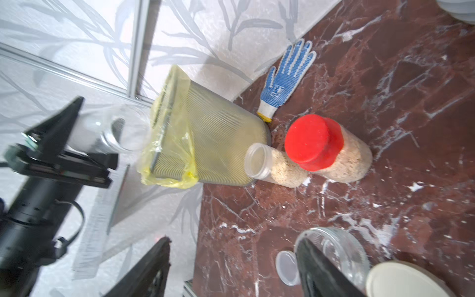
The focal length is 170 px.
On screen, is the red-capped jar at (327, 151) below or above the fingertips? above
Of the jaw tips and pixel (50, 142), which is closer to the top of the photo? pixel (50, 142)
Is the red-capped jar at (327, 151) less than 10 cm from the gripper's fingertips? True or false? false
